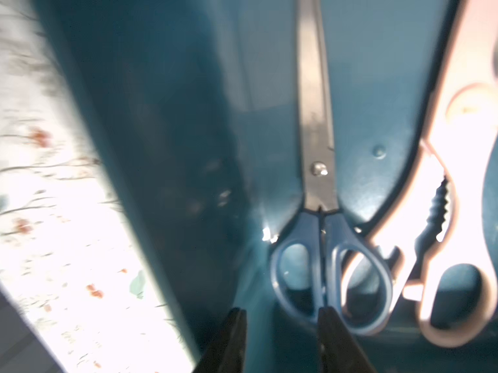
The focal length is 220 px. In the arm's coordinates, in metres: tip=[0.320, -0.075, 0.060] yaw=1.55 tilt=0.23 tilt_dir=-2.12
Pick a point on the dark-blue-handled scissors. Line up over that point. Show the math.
Dark-blue-handled scissors: pixel (321, 230)
Where the gripper would land: (293, 254)
Offset right in the image ≈ 0.017 m
Offset up in the image ≈ 0.020 m
Image right, in the arm's axes = (cos(yaw), sin(yaw)) = (cos(1.55), sin(1.55)) = (0.021, 1.000)
Image up, in the arm's axes = (-sin(yaw), cos(yaw)) = (-1.000, 0.021)
Move = offset right × image right + offset up × image up = 0.017 × (0.021, 1.000) + 0.020 × (-1.000, 0.021) = (-0.020, 0.017) m
New position = tip + move = (0.320, -0.075) + (-0.020, 0.017) = (0.300, -0.058) m
Length of the move = √((-0.020)² + 0.017²) = 0.026 m
Lined up before moving (within 0.02 m)? 0.026 ≥ 0.02, so no
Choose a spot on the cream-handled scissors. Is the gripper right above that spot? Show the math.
Cream-handled scissors: pixel (471, 96)
Where the gripper would land: (293, 254)
Offset right in the image ≈ 0.069 m
Offset up in the image ≈ 0.084 m
Image right, in the arm's axes = (cos(yaw), sin(yaw)) = (cos(1.55), sin(1.55)) = (0.021, 1.000)
Image up, in the arm's axes = (-sin(yaw), cos(yaw)) = (-1.000, 0.021)
Move = offset right × image right + offset up × image up = 0.069 × (0.021, 1.000) + 0.084 × (-1.000, 0.021) = (-0.083, 0.071) m
New position = tip + move = (0.320, -0.075) + (-0.083, 0.071) = (0.237, -0.004) m
Length of the move = √((-0.083)² + 0.071²) = 0.109 m
Lined up (within 0.02 m)? 0.109 ≥ 0.02, so no
